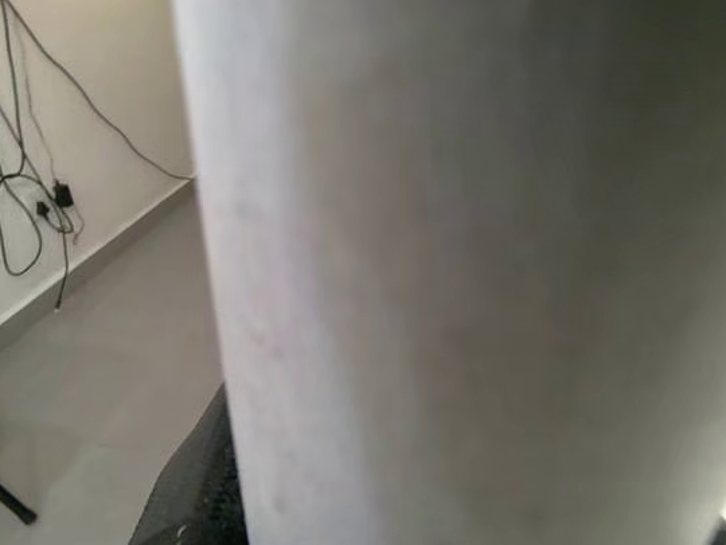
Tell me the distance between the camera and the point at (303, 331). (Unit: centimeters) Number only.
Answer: 5.8
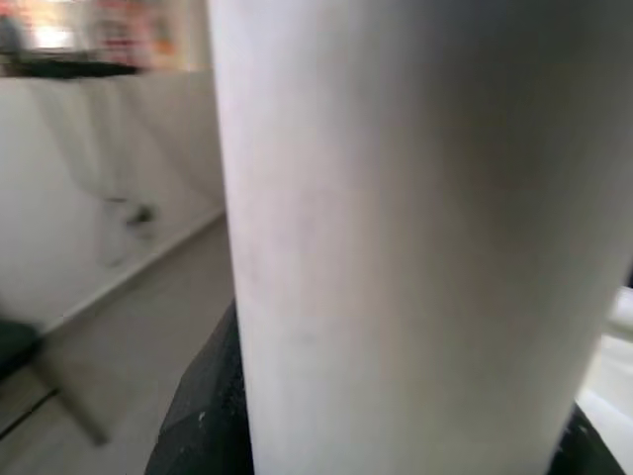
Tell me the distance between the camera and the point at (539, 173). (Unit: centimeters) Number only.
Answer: 5.2
